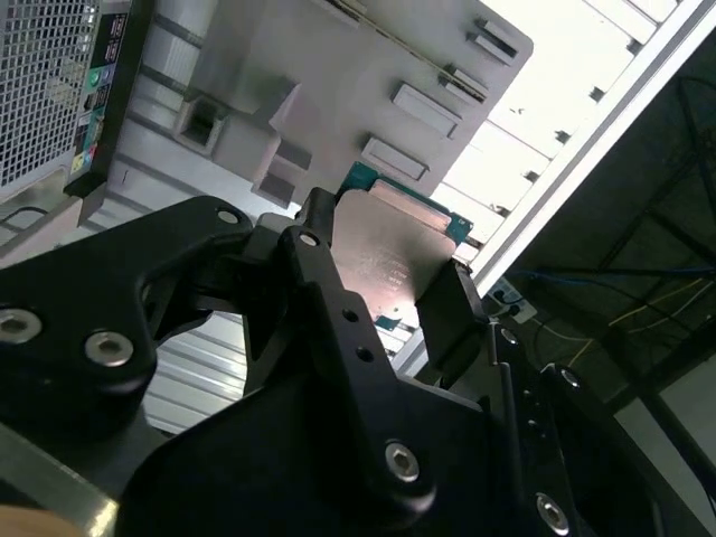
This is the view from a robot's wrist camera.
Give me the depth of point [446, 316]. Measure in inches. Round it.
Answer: 5 inches.
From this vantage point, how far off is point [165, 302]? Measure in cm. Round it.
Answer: 9 centimeters.
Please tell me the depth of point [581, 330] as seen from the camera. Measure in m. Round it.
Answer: 1.51 meters.
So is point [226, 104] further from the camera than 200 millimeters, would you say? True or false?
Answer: True.
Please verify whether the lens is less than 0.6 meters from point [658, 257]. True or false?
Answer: False.
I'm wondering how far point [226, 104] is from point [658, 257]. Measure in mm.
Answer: 1432 millimeters.
